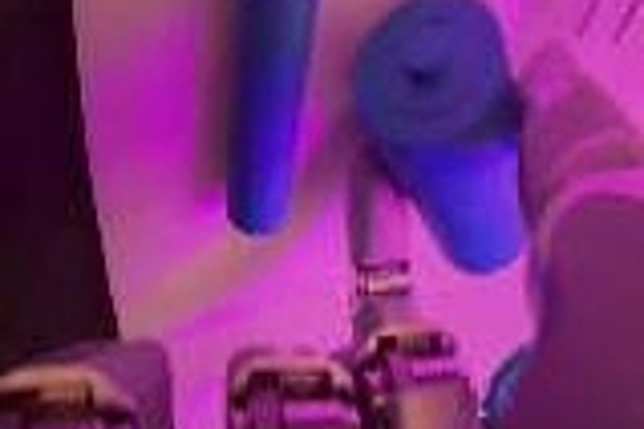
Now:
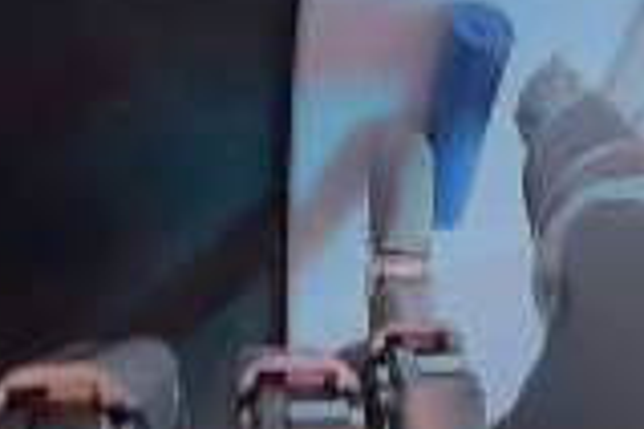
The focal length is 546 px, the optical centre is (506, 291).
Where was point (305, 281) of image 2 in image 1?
[137, 282]
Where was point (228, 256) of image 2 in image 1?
[38, 245]
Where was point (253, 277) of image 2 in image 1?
[72, 272]
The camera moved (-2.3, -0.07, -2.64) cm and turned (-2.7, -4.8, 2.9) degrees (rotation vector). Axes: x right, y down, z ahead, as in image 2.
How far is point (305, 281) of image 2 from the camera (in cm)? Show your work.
In image 1: (137, 282)
Lens distortion: too large to triangulate
Depth by eye ≈ 14.7 cm
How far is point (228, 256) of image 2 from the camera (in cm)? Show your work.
In image 1: (38, 245)
Lens distortion: too large to triangulate
Depth by eye ≈ 12.3 cm
